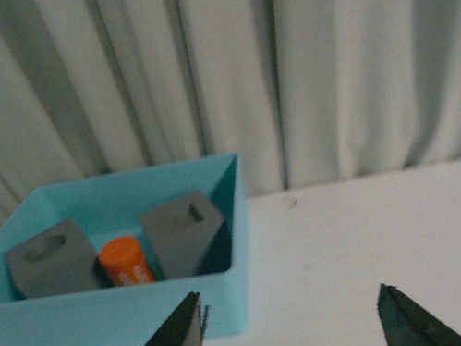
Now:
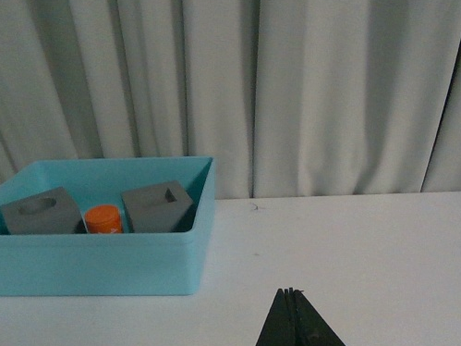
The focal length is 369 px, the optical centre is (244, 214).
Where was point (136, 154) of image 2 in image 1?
[146, 160]
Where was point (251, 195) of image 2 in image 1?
[285, 186]
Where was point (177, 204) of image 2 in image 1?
[206, 223]
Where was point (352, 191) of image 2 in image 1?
[404, 163]
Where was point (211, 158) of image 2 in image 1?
[234, 155]
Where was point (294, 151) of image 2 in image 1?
[331, 129]
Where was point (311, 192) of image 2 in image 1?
[356, 172]
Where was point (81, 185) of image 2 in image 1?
[92, 207]
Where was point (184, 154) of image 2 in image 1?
[201, 150]
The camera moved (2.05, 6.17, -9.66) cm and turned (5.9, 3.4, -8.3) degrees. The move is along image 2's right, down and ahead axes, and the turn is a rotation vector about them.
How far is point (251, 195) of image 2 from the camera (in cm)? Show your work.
In image 1: (285, 186)
Lens distortion: small
Without the rotation = (285, 186) rotated by (-5.9, -3.4, 8.3) degrees = (264, 229)
Parallax in y = 229 - 195 = 34 px
Pixels from centre = 229 - 214 = 15 px
Depth = (focal length * move down - pixels from centre * move ahead) / parallax = (369 * 6.17 - 15 * (-9.66)) / 34 = (2276.73 - (-144.9)) / 34 = 2421.63 / 34 = 71.2 cm
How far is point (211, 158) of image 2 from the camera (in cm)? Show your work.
In image 1: (234, 155)
Lens distortion: small
Without the rotation = (234, 155) rotated by (-5.9, -3.4, 8.3) degrees = (218, 191)
Parallax in y = 191 - 158 = 33 px
Pixels from centre = 191 - 214 = -23 px
Depth = (focal length * move down - pixels from centre * move ahead) / parallax = (369 * 6.17 - (-23) * (-9.66)) / 33 = (2276.73 - 222.18) / 33 = 2054.55 / 33 = 62.3 cm
